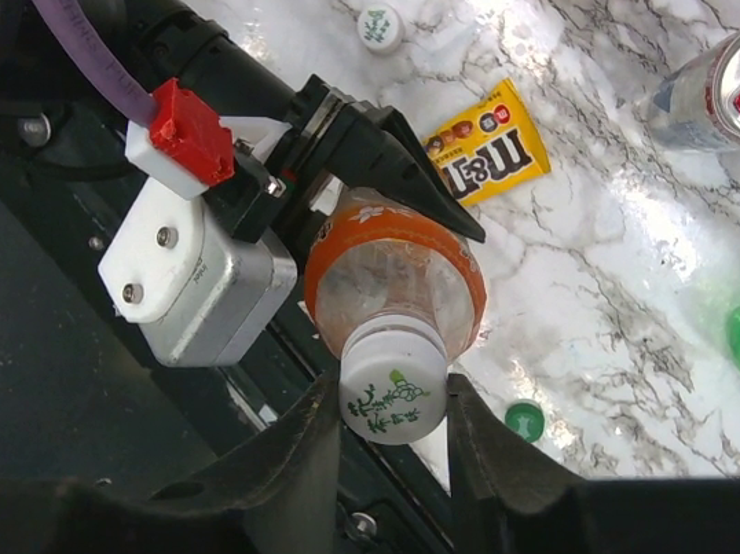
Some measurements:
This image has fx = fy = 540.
Using the usual image convention with the origin at the top-left corner, which has a greater row index: the white cap at pixel 394,359 or the yellow candy packet at pixel 488,149?
[1] the yellow candy packet [2] the white cap
2
Calling sorted(objects, key=lambda o: o.y) on pixel coordinates with y pointing down, which is first, the white cap at pixel 394,359 or the yellow candy packet at pixel 488,149?
[1] the yellow candy packet [2] the white cap
1
